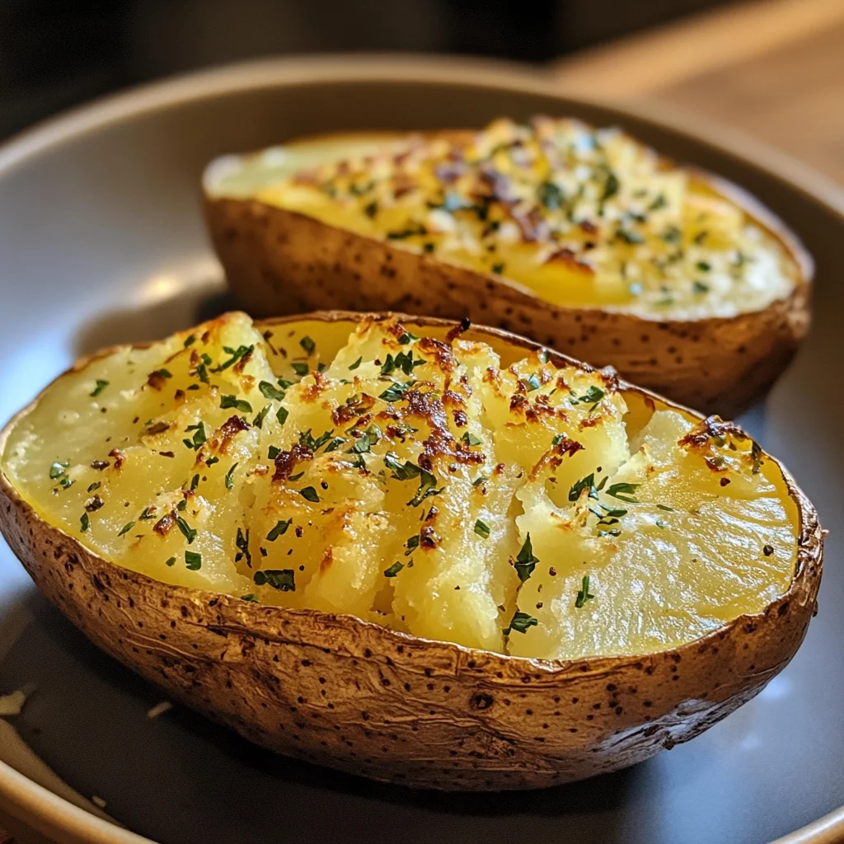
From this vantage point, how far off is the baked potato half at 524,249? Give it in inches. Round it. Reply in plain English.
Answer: Approximately 11 inches.
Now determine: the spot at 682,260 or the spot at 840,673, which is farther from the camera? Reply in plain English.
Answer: The spot at 682,260, it's more distant.
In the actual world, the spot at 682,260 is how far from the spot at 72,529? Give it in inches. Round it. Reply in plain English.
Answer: Roughly 5 inches.
